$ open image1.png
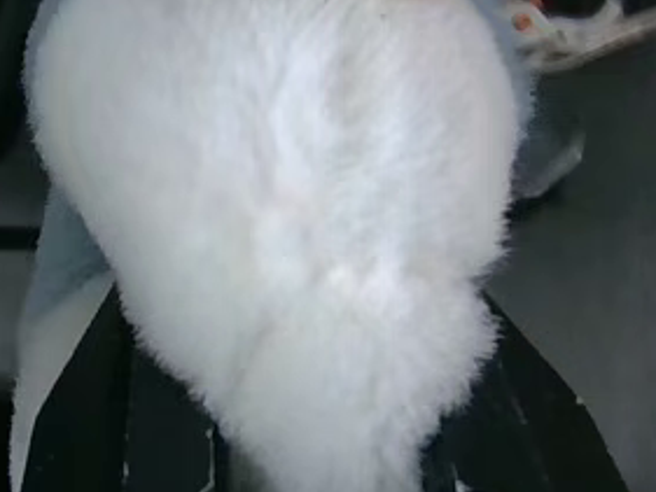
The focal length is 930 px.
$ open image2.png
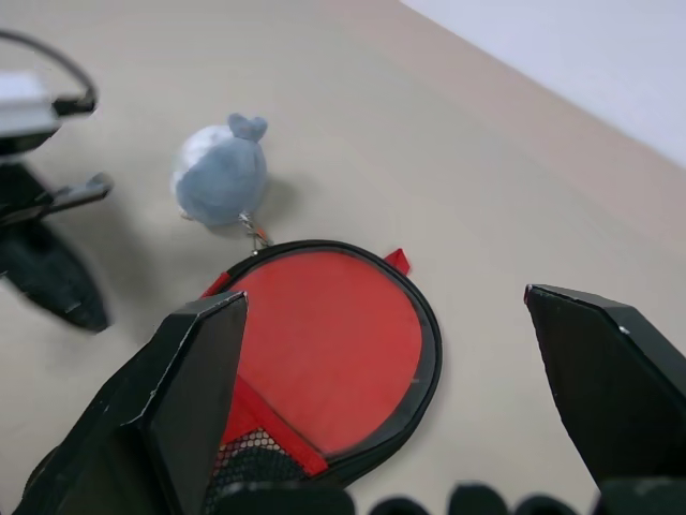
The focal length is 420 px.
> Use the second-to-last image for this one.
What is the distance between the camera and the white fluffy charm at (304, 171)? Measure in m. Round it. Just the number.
0.07
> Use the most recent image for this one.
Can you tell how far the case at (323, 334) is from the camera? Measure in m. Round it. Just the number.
0.29
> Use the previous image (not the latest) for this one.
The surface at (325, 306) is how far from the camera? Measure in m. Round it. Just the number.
0.07
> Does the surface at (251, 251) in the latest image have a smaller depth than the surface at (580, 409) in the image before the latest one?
No
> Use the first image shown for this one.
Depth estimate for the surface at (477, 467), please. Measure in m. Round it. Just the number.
0.07
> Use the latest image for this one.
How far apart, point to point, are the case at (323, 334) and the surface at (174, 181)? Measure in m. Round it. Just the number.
0.15
